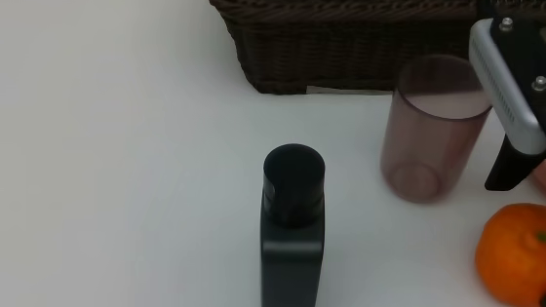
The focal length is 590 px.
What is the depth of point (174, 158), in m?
0.48
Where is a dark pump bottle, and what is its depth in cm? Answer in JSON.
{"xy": [293, 246], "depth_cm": 29.6}
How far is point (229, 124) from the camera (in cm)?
50.9
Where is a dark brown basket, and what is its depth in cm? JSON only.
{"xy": [322, 40], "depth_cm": 47.3}
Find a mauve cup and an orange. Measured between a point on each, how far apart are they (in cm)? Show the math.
Mauve cup: at (434, 128), depth ≈ 38.8 cm
Orange: at (528, 255), depth ≈ 38.6 cm
Offset in the image plane ≈ 10.3 cm
Depth offset = 38.8 - 38.6 = 0.2 cm
Straight-line distance = √(offset in the image plane² + depth offset²) = √(10.3² + 0.2²) = 10.3 cm
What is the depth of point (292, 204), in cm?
28.1
